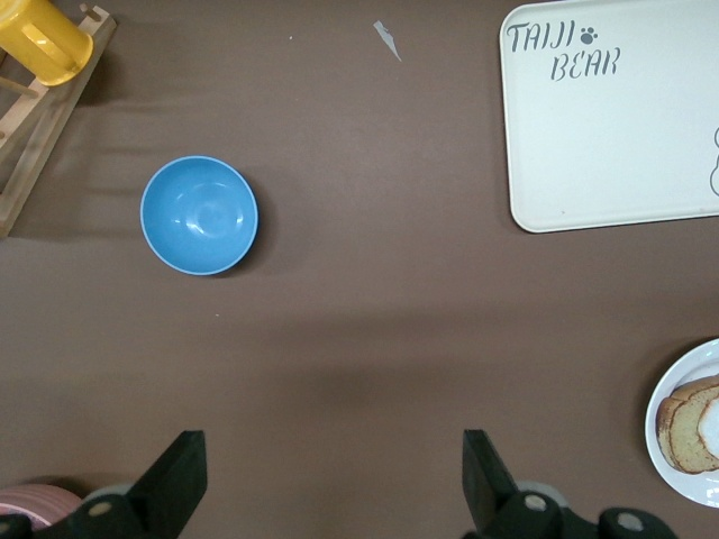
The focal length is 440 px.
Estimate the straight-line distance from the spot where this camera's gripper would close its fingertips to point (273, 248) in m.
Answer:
0.41

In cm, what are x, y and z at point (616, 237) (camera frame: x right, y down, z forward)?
(31.3, -4.6, 53.4)

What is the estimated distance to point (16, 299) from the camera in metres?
0.56

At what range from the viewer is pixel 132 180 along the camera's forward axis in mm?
540

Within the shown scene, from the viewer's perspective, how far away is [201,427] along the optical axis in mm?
570

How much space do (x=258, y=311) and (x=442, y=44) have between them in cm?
39.6

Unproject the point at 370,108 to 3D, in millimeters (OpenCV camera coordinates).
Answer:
(9, -201, 526)

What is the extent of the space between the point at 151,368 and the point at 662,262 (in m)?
0.66

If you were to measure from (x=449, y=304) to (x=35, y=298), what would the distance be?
0.53 meters

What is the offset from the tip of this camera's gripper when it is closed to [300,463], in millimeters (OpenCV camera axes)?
(-72, 187, 408)

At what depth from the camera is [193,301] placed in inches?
21.82

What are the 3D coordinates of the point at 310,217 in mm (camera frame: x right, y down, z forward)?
(-65, -71, 540)

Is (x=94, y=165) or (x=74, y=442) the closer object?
(x=94, y=165)

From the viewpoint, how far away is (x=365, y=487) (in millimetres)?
573

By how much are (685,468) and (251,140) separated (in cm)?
66.5

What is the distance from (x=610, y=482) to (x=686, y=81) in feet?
1.67

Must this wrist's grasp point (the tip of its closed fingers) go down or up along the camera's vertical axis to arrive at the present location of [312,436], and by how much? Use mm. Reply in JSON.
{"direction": "down", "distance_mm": 149}

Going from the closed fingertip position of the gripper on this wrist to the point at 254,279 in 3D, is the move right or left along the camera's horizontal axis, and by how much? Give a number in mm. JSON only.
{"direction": "left", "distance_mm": 127}

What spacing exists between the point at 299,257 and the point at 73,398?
0.36 meters

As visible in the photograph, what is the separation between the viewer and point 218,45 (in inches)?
20.55

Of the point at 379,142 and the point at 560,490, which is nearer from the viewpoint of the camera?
the point at 379,142

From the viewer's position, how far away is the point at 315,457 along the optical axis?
1.872 ft

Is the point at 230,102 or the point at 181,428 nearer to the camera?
the point at 230,102

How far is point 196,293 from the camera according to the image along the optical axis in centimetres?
55.3

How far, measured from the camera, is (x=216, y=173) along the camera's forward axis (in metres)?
0.51
